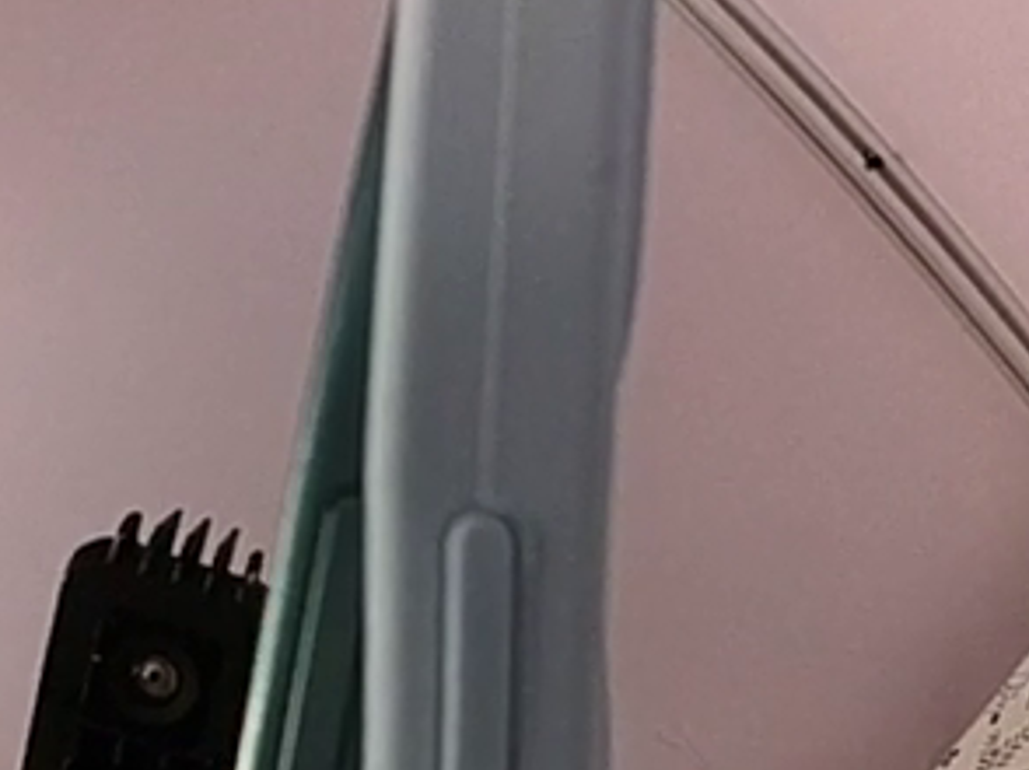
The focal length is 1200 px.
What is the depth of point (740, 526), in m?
0.725
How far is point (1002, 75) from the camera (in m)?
0.581
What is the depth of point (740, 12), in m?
0.707
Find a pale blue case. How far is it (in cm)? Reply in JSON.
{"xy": [488, 551], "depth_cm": 5.1}
